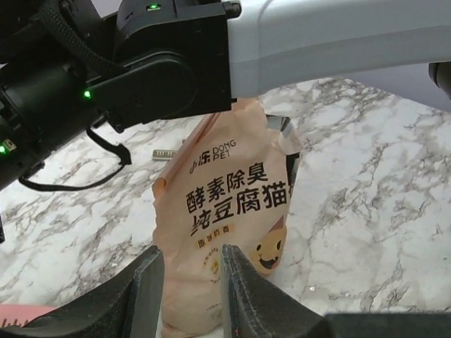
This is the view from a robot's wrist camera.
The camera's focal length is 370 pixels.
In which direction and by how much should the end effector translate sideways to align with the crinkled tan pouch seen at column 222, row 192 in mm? 23 millimetres right.
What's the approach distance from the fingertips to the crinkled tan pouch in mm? 172 millimetres.
